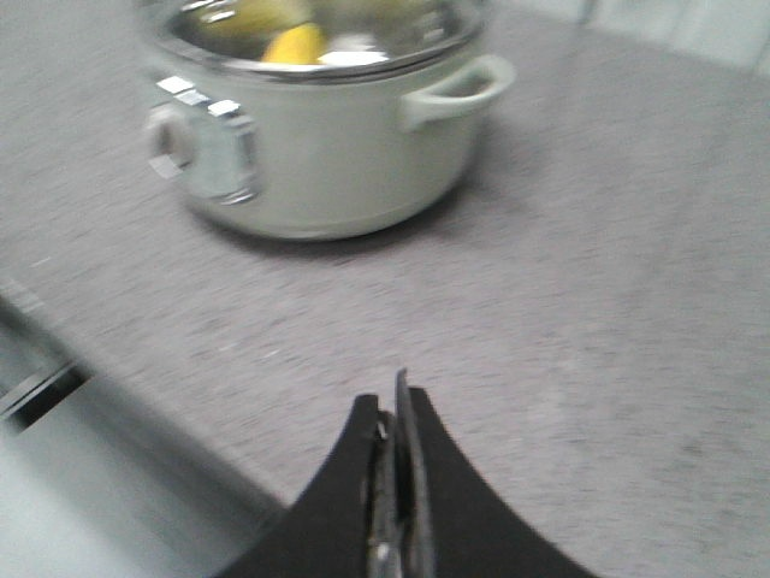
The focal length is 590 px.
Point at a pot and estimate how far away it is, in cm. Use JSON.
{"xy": [332, 147], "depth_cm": 35.7}
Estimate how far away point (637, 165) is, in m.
0.516
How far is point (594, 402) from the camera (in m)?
0.346
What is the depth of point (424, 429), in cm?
9.5
